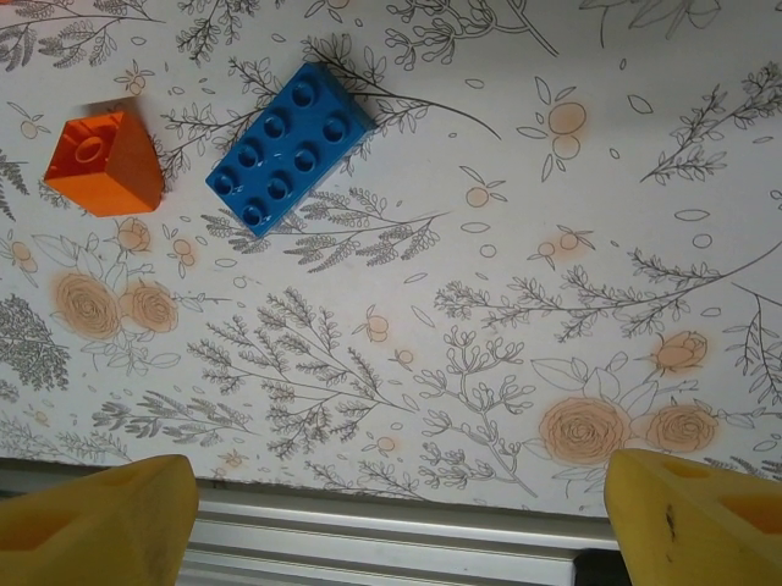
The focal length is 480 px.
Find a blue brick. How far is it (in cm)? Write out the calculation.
Position in the image: (290, 149)
Edge pixels: (227, 205), (345, 90)
Apparent size = √((345 − 227)² + (205 − 90)²) = 165 px
Real size ≈ 6.5 cm
Depth = focal length × real size ÷ apparent size = 480 × 6.5 ÷ 165 = 18.9 cm
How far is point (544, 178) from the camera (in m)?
0.181
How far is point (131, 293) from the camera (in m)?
0.244
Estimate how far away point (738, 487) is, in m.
0.072
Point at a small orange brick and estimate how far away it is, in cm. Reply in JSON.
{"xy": [104, 162], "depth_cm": 18.7}
